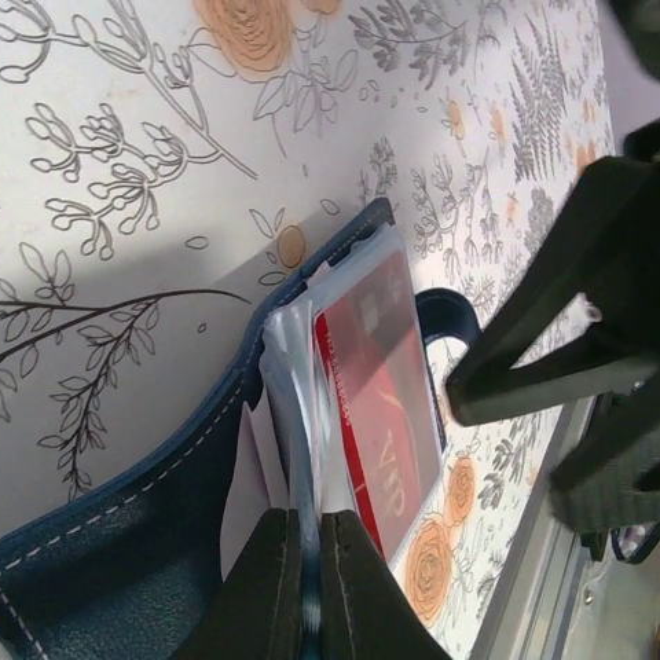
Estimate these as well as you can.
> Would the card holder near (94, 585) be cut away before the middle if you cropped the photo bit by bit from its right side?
no
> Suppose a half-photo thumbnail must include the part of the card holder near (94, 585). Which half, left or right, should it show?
left
